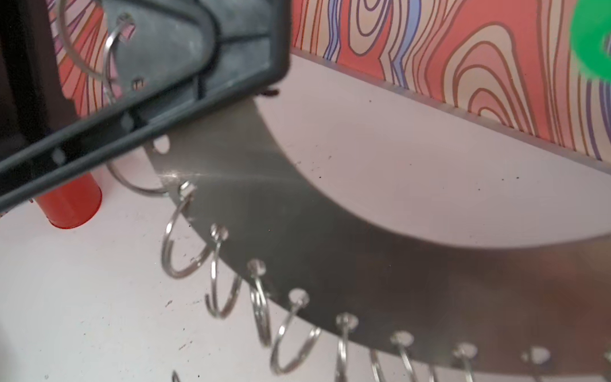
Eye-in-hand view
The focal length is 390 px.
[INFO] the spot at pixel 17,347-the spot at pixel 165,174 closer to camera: The spot at pixel 165,174
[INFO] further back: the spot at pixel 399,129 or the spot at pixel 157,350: The spot at pixel 399,129
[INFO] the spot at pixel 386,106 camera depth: 67.5 centimetres
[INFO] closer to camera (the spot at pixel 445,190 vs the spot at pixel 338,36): The spot at pixel 445,190
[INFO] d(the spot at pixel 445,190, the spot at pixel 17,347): 57.4 centimetres
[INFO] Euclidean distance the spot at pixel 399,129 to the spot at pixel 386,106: 5.2 centimetres
